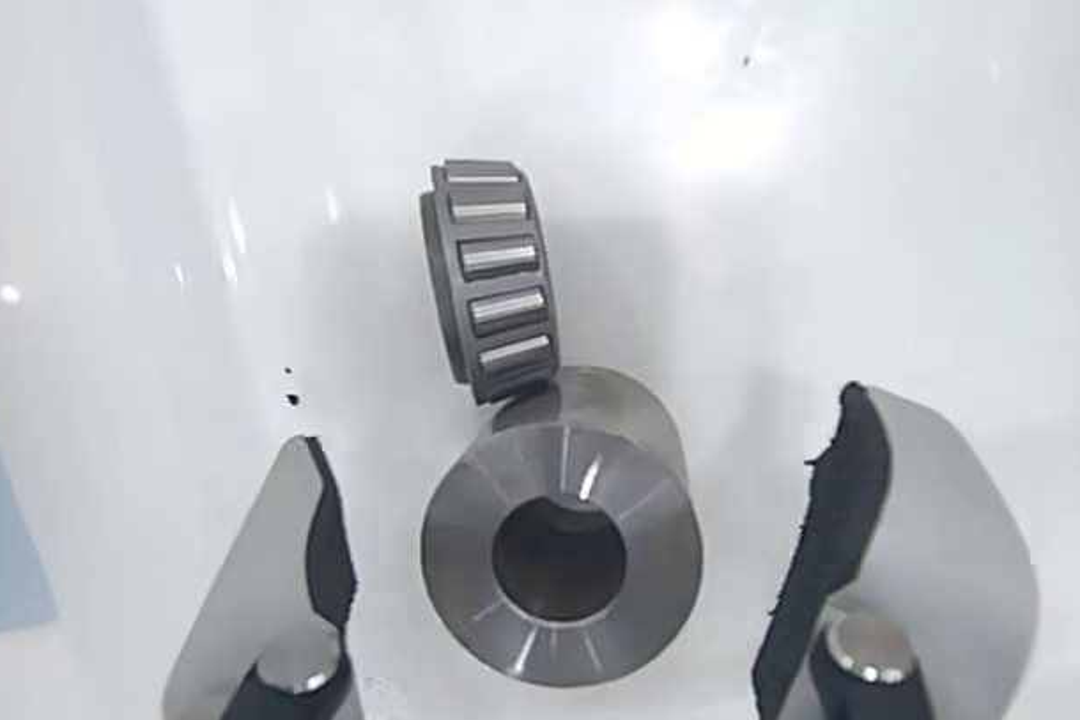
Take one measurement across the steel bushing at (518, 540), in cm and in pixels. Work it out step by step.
True size ~ 3.7 cm
Opposite edges: (421, 563), (690, 500)
Apparent size = sqrt((690 - 421)**2 + (563 - 500)**2) = 276 px
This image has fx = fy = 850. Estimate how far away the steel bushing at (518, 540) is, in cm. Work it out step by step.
Depth = focal length * true size / apparent size = 850 * 3.7 / 276 = 11.4 cm
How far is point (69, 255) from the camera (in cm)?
16.0
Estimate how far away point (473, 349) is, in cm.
11.9
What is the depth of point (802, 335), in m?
0.148
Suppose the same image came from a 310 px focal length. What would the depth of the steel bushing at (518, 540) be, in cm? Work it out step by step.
Depth = focal length * true size / apparent size = 310 * 3.7 / 276 = 4.2 cm
